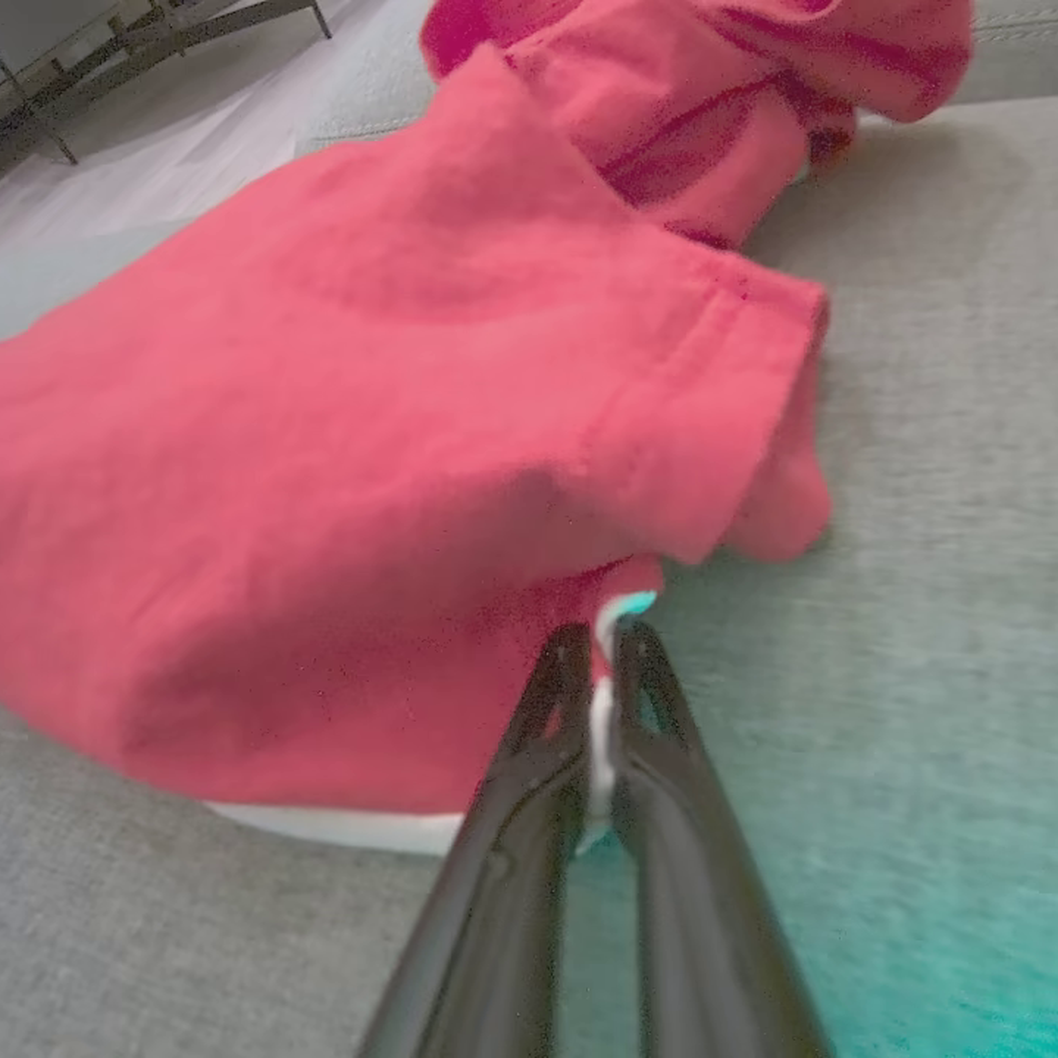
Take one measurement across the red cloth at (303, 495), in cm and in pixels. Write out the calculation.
True size ~ 12.0 cm
Edges: (19, 712), (659, 226)
Size in the image = sqrt((659 - 19)**2 + (712 - 226)**2) = 804 px
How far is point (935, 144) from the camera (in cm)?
17.7
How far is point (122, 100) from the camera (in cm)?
197.3
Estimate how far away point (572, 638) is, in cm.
9.2
